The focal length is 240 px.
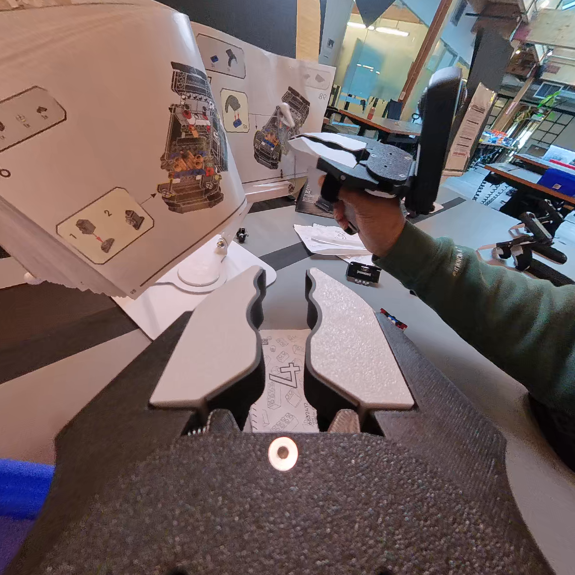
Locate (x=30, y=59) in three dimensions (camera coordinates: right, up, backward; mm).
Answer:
(-141, 125, -132)

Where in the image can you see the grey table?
[435, 358]

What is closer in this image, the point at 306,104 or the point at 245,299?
the point at 245,299

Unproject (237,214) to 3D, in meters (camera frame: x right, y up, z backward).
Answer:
(-0.044, 0.063, -0.209)

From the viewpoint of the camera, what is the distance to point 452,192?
153.8 cm

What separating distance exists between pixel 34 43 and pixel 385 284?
0.515 meters

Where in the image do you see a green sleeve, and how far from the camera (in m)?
[482, 311], 0.302 m

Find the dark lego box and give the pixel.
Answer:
(314, 199)

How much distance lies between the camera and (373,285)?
48.5cm

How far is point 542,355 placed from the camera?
28.3 centimetres

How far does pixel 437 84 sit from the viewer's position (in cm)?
20.0

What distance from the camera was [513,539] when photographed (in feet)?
0.138

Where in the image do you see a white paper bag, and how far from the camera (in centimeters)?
(284, 373), 29.3 centimeters

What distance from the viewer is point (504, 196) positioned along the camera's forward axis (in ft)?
8.610

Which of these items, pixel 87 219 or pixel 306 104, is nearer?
pixel 87 219

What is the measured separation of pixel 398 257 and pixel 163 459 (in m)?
0.327

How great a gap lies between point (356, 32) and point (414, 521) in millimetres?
7089

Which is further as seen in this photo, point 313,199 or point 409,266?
point 313,199

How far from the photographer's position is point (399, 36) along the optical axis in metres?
4.939

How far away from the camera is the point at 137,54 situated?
0.153 m

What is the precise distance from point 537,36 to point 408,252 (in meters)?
8.420
